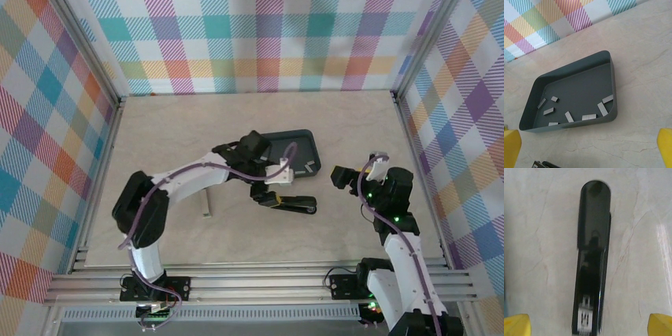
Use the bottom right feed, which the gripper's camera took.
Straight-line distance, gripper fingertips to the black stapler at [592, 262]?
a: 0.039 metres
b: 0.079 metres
b
